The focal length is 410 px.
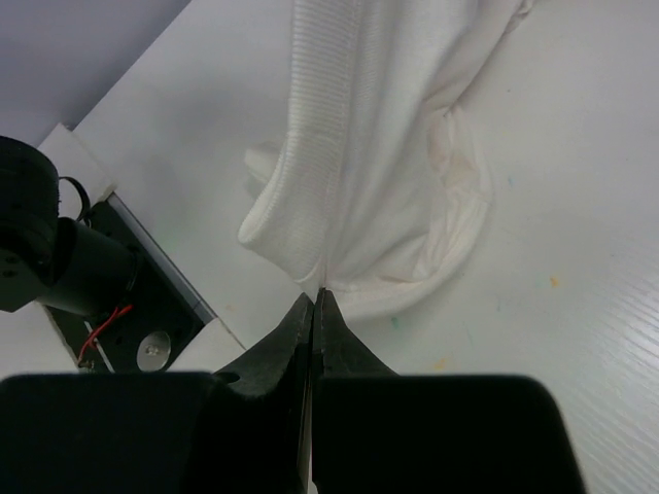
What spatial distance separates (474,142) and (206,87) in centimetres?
27.8

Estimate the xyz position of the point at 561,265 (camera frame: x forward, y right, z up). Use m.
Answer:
(0.205, 0.117, -0.008)

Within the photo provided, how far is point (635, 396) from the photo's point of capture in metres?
0.172

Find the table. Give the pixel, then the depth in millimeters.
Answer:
(577, 258), 203 millimeters

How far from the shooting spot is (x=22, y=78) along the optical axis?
0.451m

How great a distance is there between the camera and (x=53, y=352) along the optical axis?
0.346 metres

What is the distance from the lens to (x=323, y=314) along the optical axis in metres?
0.120

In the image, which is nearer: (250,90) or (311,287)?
(311,287)

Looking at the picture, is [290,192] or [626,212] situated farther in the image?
[626,212]

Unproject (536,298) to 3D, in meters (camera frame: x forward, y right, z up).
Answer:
(0.203, 0.103, -0.025)

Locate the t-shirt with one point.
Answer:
(391, 154)

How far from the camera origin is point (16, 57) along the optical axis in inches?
17.26

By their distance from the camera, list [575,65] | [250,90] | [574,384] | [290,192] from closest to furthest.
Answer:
[290,192] → [574,384] → [575,65] → [250,90]

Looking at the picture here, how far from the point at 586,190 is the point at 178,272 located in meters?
0.280

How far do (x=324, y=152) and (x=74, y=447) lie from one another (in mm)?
106

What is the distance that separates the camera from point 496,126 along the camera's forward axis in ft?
0.821

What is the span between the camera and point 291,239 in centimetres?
13.2

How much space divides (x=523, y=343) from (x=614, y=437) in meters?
0.051

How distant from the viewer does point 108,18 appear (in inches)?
18.60
